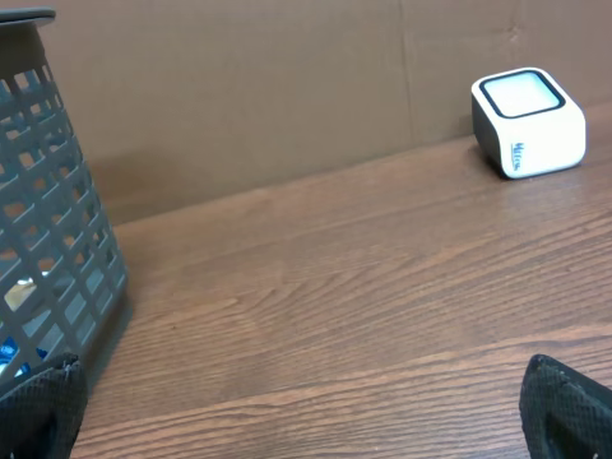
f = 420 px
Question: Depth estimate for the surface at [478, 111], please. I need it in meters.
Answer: 0.501 m

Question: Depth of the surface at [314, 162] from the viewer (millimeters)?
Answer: 629 mm

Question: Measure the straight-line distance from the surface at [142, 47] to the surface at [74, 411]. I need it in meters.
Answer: 0.563 m

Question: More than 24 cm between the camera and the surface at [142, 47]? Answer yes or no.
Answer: yes

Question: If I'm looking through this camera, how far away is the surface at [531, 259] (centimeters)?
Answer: 35.6 cm

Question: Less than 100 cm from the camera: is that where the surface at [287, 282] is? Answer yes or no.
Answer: yes

